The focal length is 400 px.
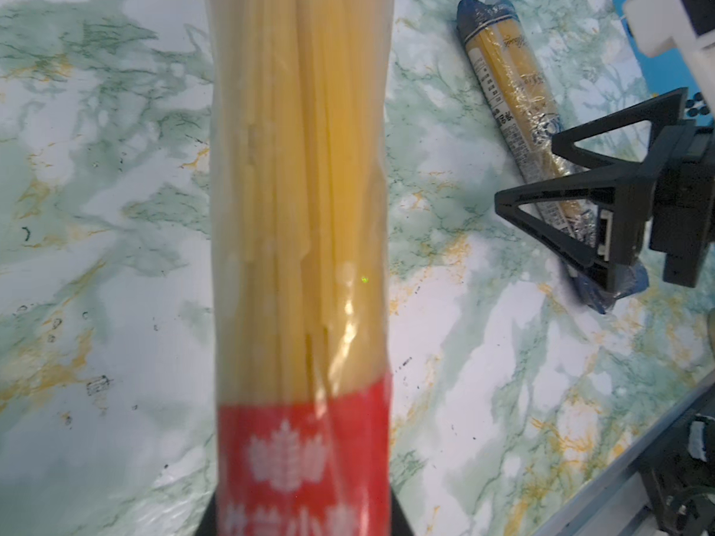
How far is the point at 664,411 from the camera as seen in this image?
430 mm

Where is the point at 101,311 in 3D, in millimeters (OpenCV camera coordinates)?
(-115, 18, 164)

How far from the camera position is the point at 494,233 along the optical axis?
33.8 cm

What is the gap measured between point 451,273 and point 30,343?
0.25 metres

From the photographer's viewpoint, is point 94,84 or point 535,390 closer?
point 94,84

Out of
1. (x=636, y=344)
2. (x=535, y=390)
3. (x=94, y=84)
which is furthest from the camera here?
(x=636, y=344)

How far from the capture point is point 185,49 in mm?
209

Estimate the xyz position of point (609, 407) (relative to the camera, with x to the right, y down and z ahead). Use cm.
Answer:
(20.6, 10.7, 37.9)

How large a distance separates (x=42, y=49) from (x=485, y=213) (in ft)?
1.02

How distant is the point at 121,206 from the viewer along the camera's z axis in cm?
17.6

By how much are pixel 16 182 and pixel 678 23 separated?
314mm

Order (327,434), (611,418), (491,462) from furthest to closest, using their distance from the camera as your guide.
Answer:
(611,418) > (491,462) > (327,434)

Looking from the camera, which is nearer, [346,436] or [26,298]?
[346,436]

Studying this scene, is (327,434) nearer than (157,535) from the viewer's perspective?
Yes

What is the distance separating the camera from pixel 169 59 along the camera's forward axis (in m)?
0.20

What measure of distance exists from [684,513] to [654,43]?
1.165 feet

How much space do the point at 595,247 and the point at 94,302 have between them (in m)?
0.26

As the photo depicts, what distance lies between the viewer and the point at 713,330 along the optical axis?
1.737 feet

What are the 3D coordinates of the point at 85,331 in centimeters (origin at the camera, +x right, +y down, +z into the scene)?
(-11.9, 2.6, 15.9)

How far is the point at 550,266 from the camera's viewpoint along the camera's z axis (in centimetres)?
37.3

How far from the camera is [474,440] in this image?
280 mm

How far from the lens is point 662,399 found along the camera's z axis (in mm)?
433

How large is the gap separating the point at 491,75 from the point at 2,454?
15.83 inches
